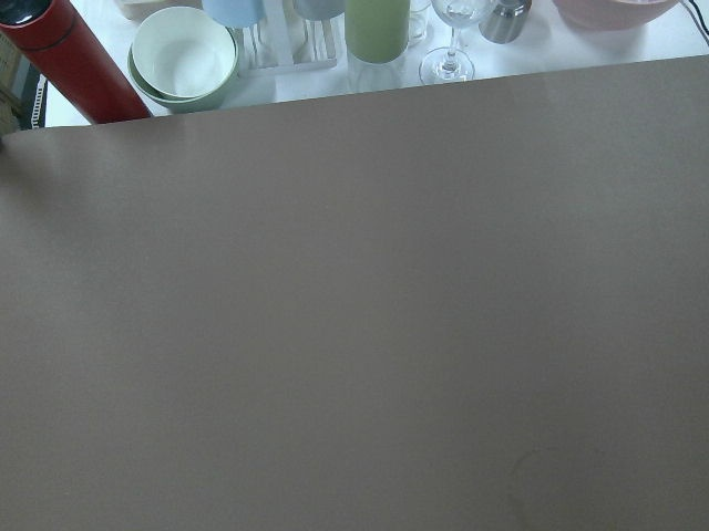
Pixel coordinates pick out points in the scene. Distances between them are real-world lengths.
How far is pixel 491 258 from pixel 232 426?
0.917 feet

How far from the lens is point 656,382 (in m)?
0.449

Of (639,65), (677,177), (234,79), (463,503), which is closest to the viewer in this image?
(463,503)

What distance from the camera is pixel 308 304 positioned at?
0.476m

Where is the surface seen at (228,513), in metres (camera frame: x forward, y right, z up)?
(0.428, -0.105, -0.204)

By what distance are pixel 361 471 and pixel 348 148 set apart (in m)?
0.306

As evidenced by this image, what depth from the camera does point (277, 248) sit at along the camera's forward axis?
0.493 meters

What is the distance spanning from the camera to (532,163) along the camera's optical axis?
0.511 m

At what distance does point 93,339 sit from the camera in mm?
473

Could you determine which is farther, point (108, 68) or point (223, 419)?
point (108, 68)

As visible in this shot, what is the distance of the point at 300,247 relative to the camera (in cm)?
49.2

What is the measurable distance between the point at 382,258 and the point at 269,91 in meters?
0.297

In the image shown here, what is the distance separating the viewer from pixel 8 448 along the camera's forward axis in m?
0.447

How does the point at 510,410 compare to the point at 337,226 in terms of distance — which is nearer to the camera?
the point at 510,410

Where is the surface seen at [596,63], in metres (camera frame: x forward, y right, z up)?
(0.647, 0.304, 0.258)

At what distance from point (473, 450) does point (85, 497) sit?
1.084 ft

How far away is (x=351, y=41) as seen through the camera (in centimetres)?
54.8

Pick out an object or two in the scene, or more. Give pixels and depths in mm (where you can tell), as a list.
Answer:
- pale green bowl [182, 54]: 627 mm
- wine glass [462, 11]
